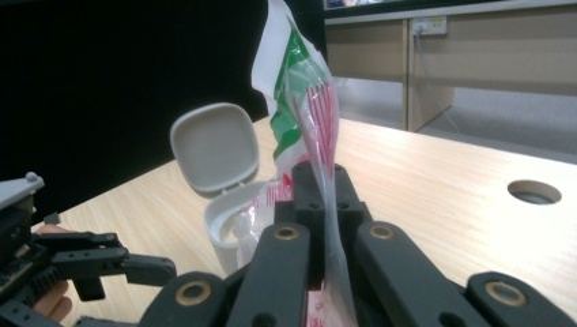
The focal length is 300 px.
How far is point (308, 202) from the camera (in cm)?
8.4
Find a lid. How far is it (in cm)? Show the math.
Pixel: (212, 136)
Endpoints: (203, 106), (226, 187)
Size in the image = √((226 - 203)² + (187 - 106)²) = 84 px
Real size ≈ 7.8 cm
Distance from the camera = focal length × real size / size in the image = 300 × 7.8 / 84 = 27.9 cm
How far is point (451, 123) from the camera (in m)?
1.82
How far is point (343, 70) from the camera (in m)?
1.95
